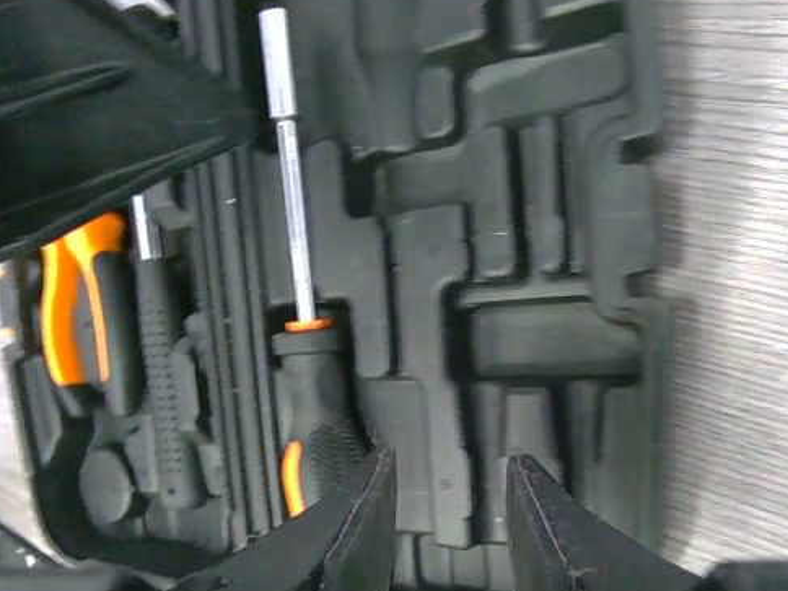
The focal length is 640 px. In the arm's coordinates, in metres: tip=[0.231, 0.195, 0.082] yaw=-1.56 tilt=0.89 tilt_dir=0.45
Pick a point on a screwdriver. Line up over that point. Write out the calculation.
Screwdriver: pixel (324, 450)
Spot straight below the gripper: (515, 439)
Error right in the image: about -0.076 m
Error up in the image: about -0.011 m
Image right, in the arm's axes = (cos(yaw), sin(yaw)) = (cos(-1.56), sin(-1.56)) = (0.011, -1.000)
Image up, in the arm's axes = (-sin(yaw), cos(yaw)) = (1.000, 0.011)
Move = error right * image right + error up * image up = -0.076 * (0.011, -1.000) + (-0.011) * (1.000, 0.011) = (-0.012, 0.076) m
Target = tip + move = (0.231, 0.195) + (-0.012, 0.076) = (0.219, 0.271) m
Length of the move = sqrt((-0.012)^2 + 0.076^2) = 0.077 m
Already lined up (within 0.02 m)? 0.077 >= 0.02, so no
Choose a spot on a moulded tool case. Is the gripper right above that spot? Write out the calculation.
Moulded tool case: pixel (479, 124)
Spot straight below the gripper: (515, 439)
Error right in the image: about -0.014 m
Error up in the image: about 0.091 m
Image right, in the arm's axes = (cos(yaw), sin(yaw)) = (cos(-1.56), sin(-1.56)) = (0.011, -1.000)
Image up, in the arm's axes = (-sin(yaw), cos(yaw)) = (1.000, 0.011)
Move = error right * image right + error up * image up = -0.014 * (0.011, -1.000) + 0.091 * (1.000, 0.011) = (0.091, 0.015) m
Target = tip + move = (0.231, 0.195) + (0.091, 0.015) = (0.322, 0.210) m
Length of the move = sqrt(0.091^2 + 0.015^2) = 0.092 m
Lined up (within 0.02 m)? 0.092 >= 0.02, so no
